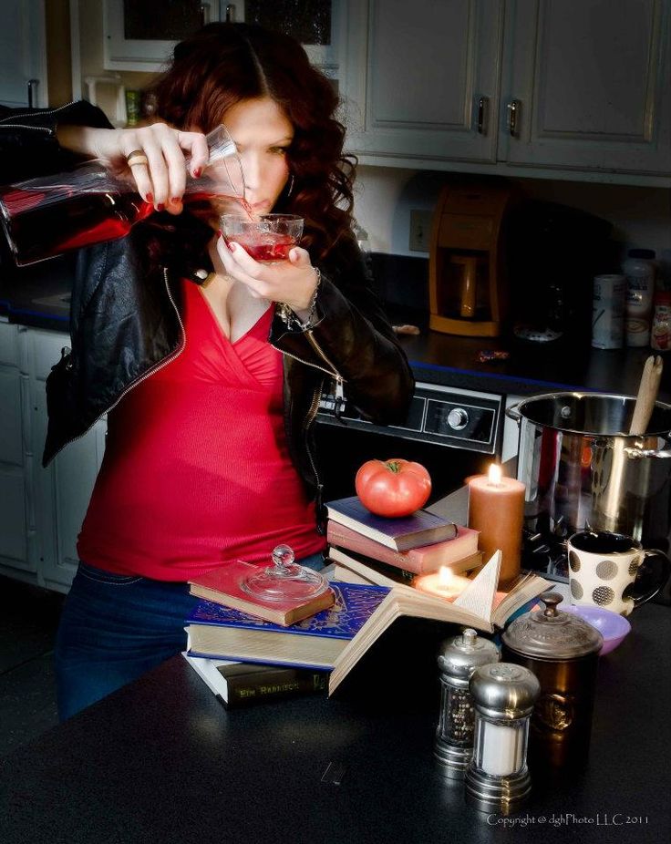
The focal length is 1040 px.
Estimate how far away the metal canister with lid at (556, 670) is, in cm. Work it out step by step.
Opposite edges: (533, 610), (581, 763)
True size ~ 14.8 cm
Size in the image = sqrt((581 - 533)**2 + (763 - 610)**2) = 160 px
Distance = focal length * true size / size in the image = 1040 * 14.8 / 160 = 96.2 cm
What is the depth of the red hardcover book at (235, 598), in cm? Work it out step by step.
Opposite edges: (189, 584), (333, 603)
True size ~ 15.7 cm
Size in the image = sqrt((333 - 189)**2 + (603 - 584)**2) = 145 px
Distance = focal length * true size / size in the image = 1040 * 15.7 / 145 = 112.6 cm
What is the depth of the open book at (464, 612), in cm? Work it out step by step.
Opposite edges: (333, 669), (550, 585)
True size ~ 22.9 cm
Size in the image = sqrt((550 - 333)**2 + (669 - 585)**2) = 233 px
Distance = focal length * true size / size in the image = 1040 * 22.9 / 233 = 102.2 cm
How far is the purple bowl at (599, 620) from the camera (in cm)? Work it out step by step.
Opposite edges: (559, 604), (605, 655)
True size ~ 8.0 cm
Size in the image = sqrt((605 - 559)**2 + (655 - 604)**2) = 69 px
Distance = focal length * true size / size in the image = 1040 * 8.0 / 69 = 120.6 cm
